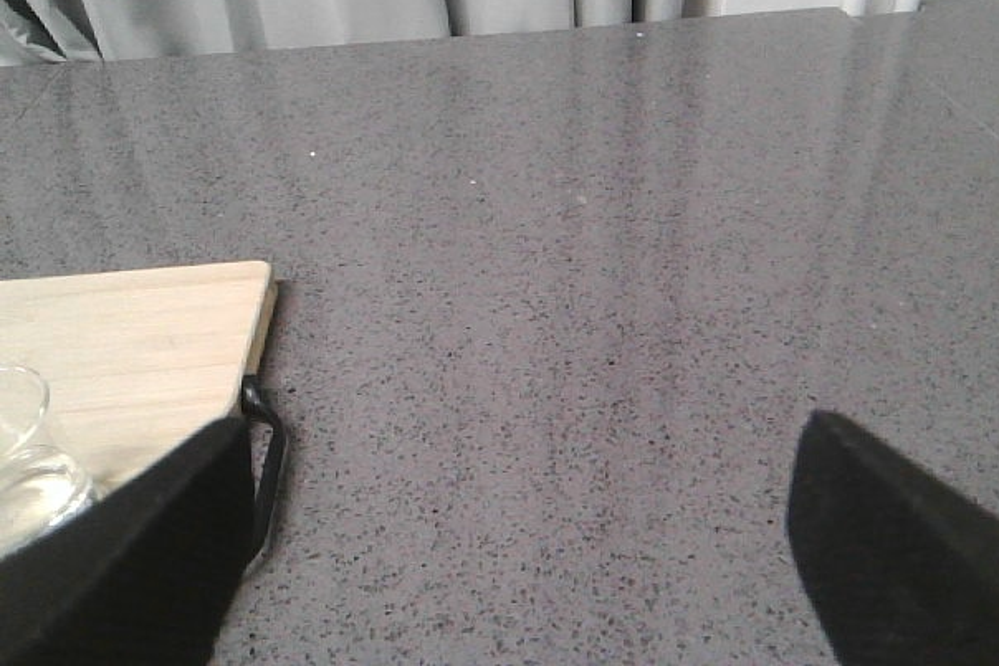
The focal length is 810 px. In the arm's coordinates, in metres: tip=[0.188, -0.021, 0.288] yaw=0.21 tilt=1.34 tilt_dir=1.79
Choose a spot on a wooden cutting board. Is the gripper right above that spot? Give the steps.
Wooden cutting board: at (144, 352)
Where the gripper would land: below the image
Gap right in the image: about -0.186 m
Gap up in the image: about 0.207 m
Image right, in the arm's axes = (cos(yaw), sin(yaw)) = (cos(0.21), sin(0.21)) = (0.978, 0.208)
Image up, in the arm's axes = (-sin(yaw), cos(yaw)) = (-0.208, 0.978)
Move = gap right * image right + gap up * image up = -0.186 * (0.978, 0.208) + 0.207 * (-0.208, 0.978) = (-0.225, 0.164) m
Goal = tip + move = (0.188, -0.021) + (-0.225, 0.164) = (-0.037, 0.143) m
Distance to move = sqrt((-0.225)^2 + 0.164^2) = 0.278 m
Lined up (within 0.02 m)? 0.278 >= 0.02, so no
